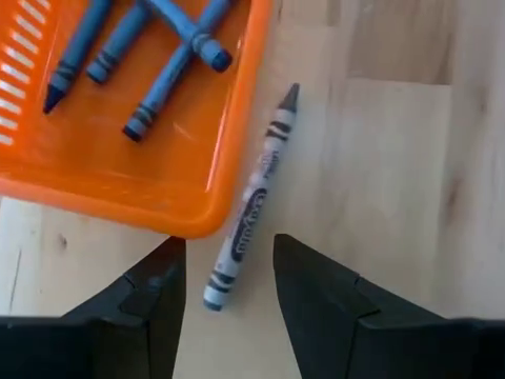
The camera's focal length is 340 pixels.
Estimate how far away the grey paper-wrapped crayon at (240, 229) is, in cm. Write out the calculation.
Actual size ≈ 9.2 cm
Opposite edges: (210, 309), (298, 84)
Size in the image = √((298 - 210)² + (309 - 84)²) = 242 px
Depth = focal length · actual size / size in the image = 340 · 9.2 / 242 = 12.9 cm
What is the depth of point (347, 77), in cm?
13.1
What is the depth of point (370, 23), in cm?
13.2
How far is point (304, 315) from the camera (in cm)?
8.1
